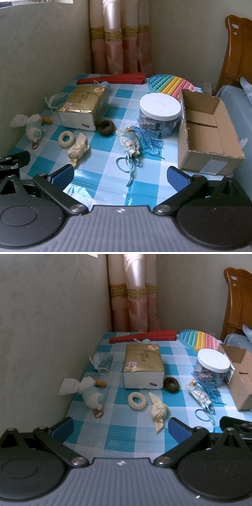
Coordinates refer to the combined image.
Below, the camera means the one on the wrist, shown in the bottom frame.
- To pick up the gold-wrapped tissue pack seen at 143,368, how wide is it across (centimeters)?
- 9.0 cm
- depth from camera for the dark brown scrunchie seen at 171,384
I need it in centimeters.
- 35.0 cm
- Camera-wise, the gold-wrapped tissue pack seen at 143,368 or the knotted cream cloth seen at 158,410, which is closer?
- the knotted cream cloth
